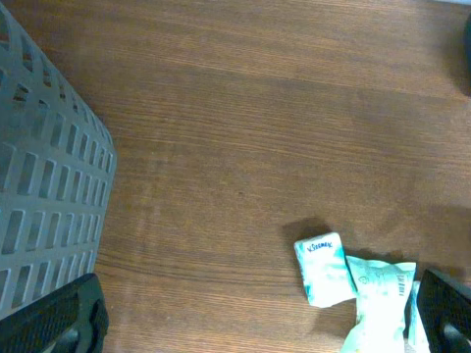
**Question:** is the grey perforated plastic bin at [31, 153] more right than the gripper fingers
Return JSON.
**Answer:** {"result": false}

**Question:** Report the distance the grey perforated plastic bin lies ahead of the fingertips along the gripper's heading. (in centimeters) Return JSON.
**Answer:** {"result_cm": 12.7}

